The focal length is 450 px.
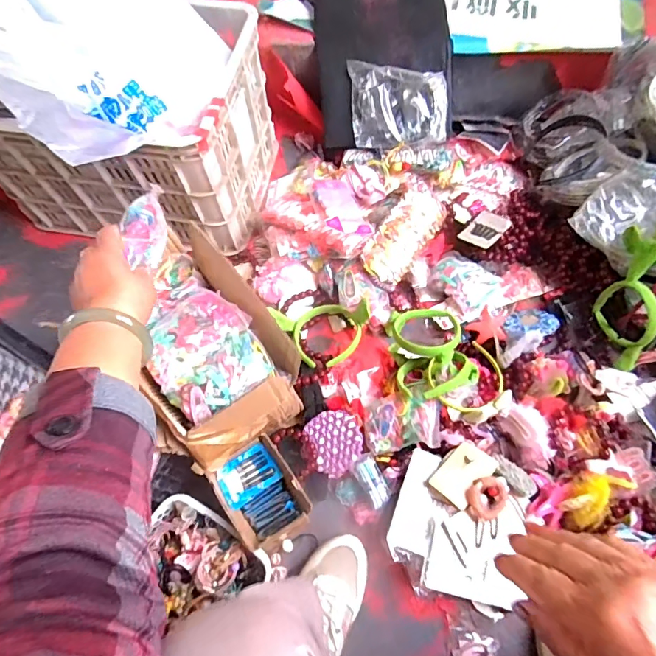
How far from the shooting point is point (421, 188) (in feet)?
3.003

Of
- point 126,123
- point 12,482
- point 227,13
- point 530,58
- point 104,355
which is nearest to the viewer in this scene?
point 12,482

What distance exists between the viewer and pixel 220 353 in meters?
0.582

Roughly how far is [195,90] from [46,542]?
0.708 meters

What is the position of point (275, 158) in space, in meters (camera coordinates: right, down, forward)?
(-0.123, -0.395, 1.049)

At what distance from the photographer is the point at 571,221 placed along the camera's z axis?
32.35 inches

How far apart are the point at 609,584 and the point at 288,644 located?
196 millimetres

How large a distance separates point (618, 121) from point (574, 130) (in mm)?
74

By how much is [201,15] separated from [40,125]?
40.3 centimetres

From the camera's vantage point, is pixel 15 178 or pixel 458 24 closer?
pixel 15 178

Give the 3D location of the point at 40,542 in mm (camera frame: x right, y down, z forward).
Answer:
(-145, 108, 226)

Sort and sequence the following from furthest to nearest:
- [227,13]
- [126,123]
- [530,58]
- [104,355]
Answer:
[530,58], [227,13], [126,123], [104,355]

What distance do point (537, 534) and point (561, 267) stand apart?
686 millimetres

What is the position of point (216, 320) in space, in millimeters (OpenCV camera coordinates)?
(-146, -10, 587)

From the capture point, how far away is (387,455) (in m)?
0.717

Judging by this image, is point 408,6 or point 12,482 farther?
point 408,6

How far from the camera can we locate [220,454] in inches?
22.82

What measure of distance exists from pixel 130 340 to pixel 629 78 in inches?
41.87

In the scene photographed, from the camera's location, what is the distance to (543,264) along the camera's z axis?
89.1cm

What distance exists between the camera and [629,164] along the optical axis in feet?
2.609

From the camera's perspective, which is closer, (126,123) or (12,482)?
(12,482)

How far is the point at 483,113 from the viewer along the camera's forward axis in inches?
42.28

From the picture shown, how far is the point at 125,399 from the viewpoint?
0.327m
